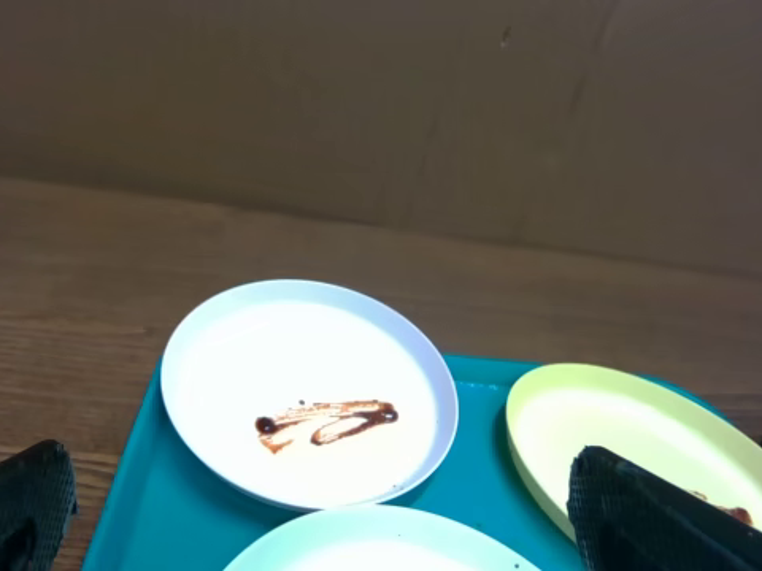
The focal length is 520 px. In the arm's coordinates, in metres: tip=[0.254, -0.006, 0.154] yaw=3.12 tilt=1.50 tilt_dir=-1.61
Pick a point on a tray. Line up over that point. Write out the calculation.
Tray: pixel (178, 524)
Where the gripper would land: below the image
Gap right in the image ≈ -0.042 m
Gap up in the image ≈ 0.096 m
Image right, in the arm's axes = (cos(yaw), sin(yaw)) = (cos(3.12), sin(3.12)) = (-1.000, 0.022)
Image up, in the arm's axes = (-sin(yaw), cos(yaw)) = (-0.022, -1.000)
Move = gap right · image right + gap up · image up = -0.042 · (-1.000, 0.022) + 0.096 · (-0.022, -1.000) = (0.040, -0.097) m
Target = tip + move = (0.254, -0.006) + (0.040, -0.097) = (0.294, -0.103) m
Distance to move = √(0.040² + (-0.097)²) = 0.105 m
Already lined up (within 0.02 m)? 0.105 ≥ 0.02, so no
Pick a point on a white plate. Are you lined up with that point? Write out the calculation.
White plate: pixel (286, 341)
Where the gripper would land: below the image
Gap right in the image ≈ 0.001 m
Gap up in the image ≈ 0.235 m
Image right, in the arm's axes = (cos(yaw), sin(yaw)) = (cos(3.12), sin(3.12)) = (-1.000, 0.022)
Image up, in the arm's axes = (-sin(yaw), cos(yaw)) = (-0.022, -1.000)
Move = gap right · image right + gap up · image up = 0.001 · (-1.000, 0.022) + 0.235 · (-0.022, -1.000) = (-0.006, -0.235) m
Target = tip + move = (0.254, -0.006) + (-0.006, -0.235) = (0.248, -0.241) m
Distance to move = √((-0.006)² + (-0.235)²) = 0.235 m
Lined up (within 0.02 m)? 0.235 ≥ 0.02, so no
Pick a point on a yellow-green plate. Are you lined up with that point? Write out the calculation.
Yellow-green plate: pixel (580, 405)
Where the gripper would land: below the image
Gap right in the image ≈ 0.222 m
Gap up in the image ≈ 0.220 m
Image right, in the arm's axes = (cos(yaw), sin(yaw)) = (cos(3.12), sin(3.12)) = (-1.000, 0.022)
Image up, in the arm's axes = (-sin(yaw), cos(yaw)) = (-0.022, -1.000)
Move = gap right · image right + gap up · image up = 0.222 · (-1.000, 0.022) + 0.220 · (-0.022, -1.000) = (-0.227, -0.215) m
Target = tip + move = (0.254, -0.006) + (-0.227, -0.215) = (0.027, -0.221) m
Distance to move = √((-0.227)² + (-0.215)²) = 0.313 m
Lined up (within 0.02 m)? 0.313 ≥ 0.02, so no
